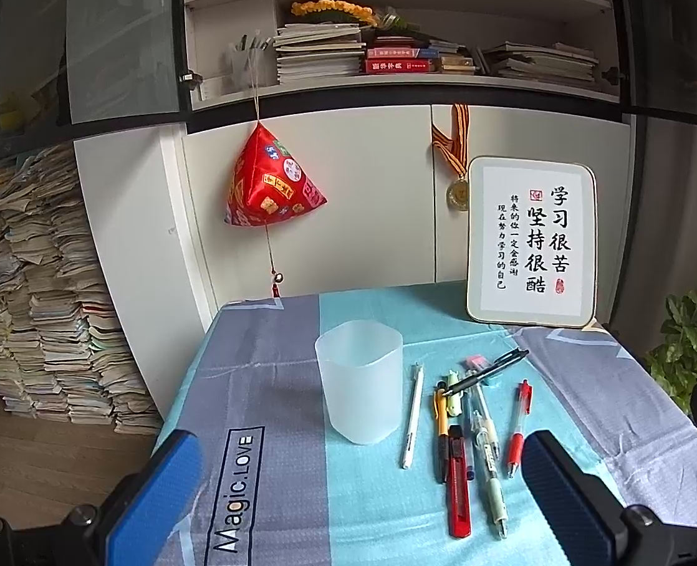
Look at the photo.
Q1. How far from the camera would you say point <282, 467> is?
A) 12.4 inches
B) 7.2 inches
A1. A) 12.4 inches

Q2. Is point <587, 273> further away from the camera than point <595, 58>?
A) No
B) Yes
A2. A) No

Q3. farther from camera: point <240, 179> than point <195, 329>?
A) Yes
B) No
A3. B) No

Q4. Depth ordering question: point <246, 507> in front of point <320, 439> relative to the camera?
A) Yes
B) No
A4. A) Yes

